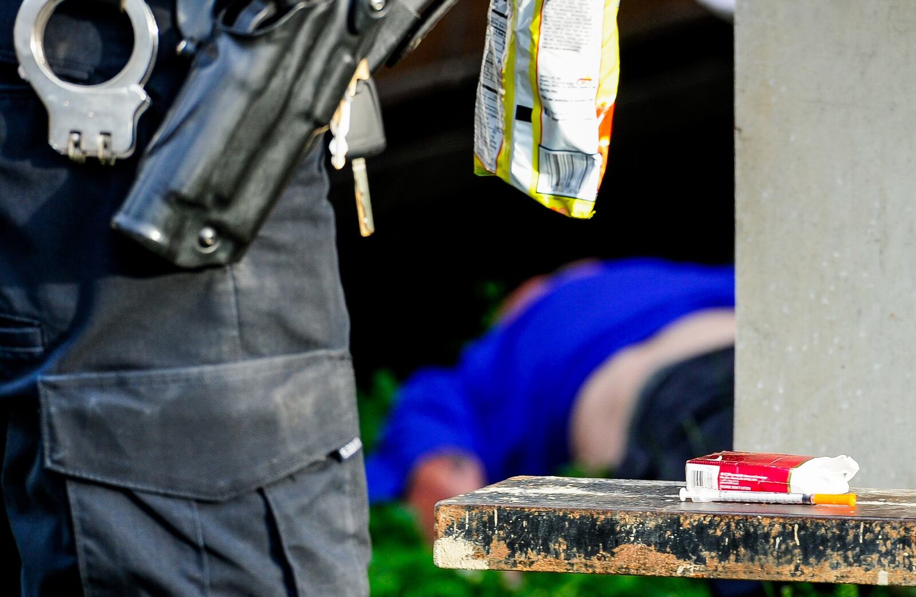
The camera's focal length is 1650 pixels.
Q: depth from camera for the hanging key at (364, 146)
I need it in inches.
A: 35.6 inches
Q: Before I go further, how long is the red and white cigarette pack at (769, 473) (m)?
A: 0.089 metres
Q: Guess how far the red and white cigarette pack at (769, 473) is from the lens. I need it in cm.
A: 85.6 centimetres
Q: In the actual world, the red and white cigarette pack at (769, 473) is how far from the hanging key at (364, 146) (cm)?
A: 27.9 centimetres
